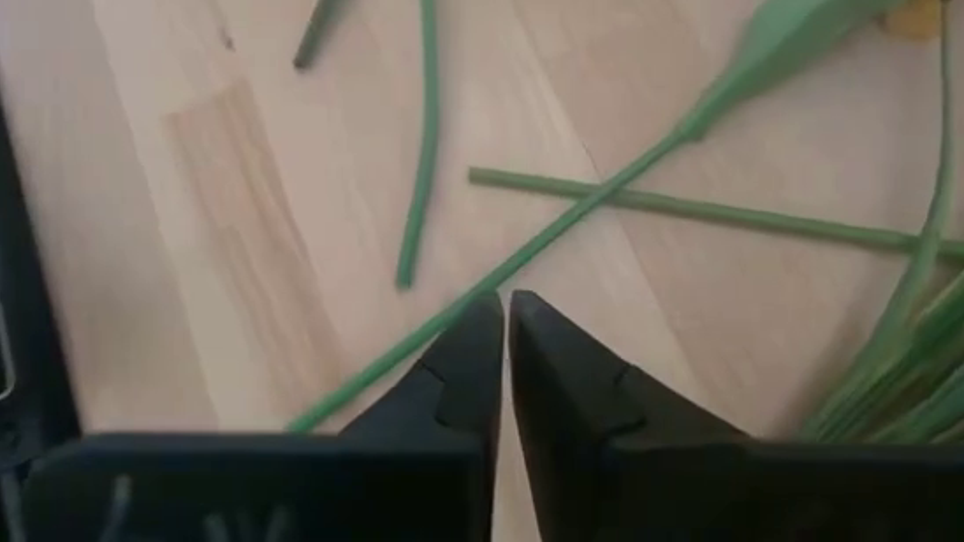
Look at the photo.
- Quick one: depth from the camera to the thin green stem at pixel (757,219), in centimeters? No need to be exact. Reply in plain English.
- Measured from the camera, the thin green stem at pixel (757,219) is 16 centimetres away.
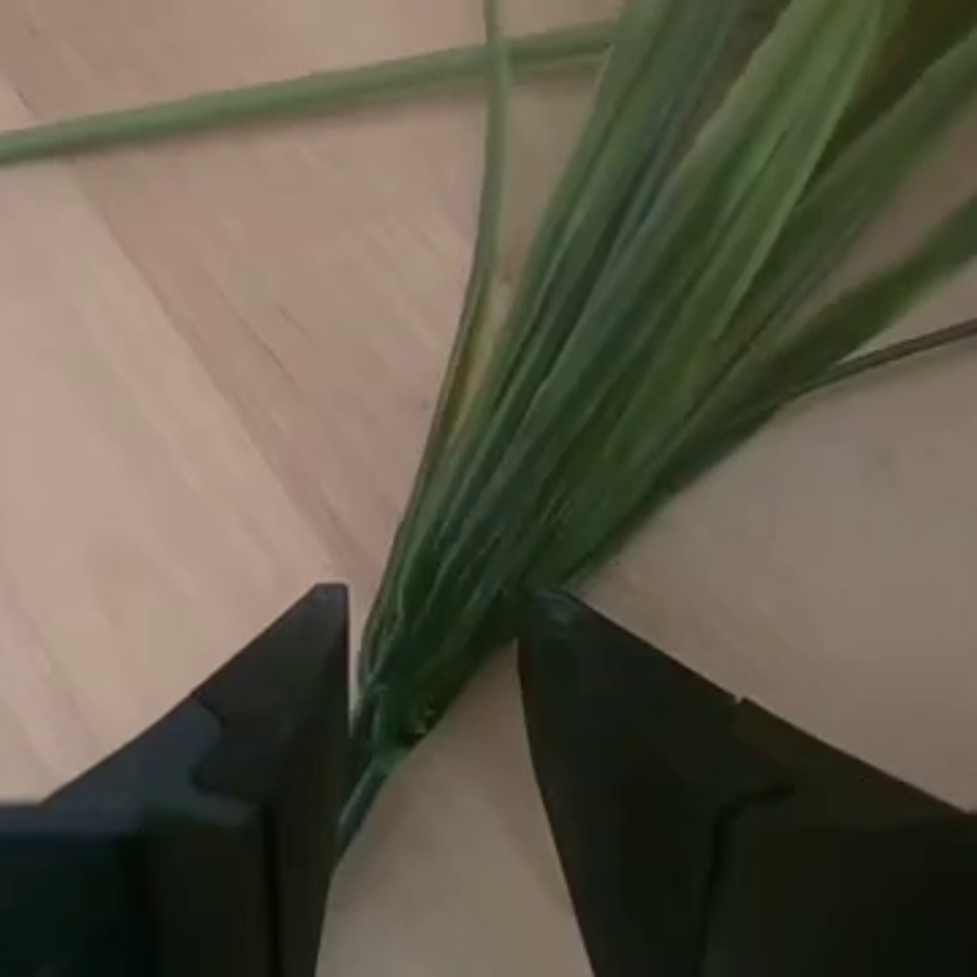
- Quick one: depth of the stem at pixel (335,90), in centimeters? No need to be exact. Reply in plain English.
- Measured from the camera, the stem at pixel (335,90) is 15 centimetres away.
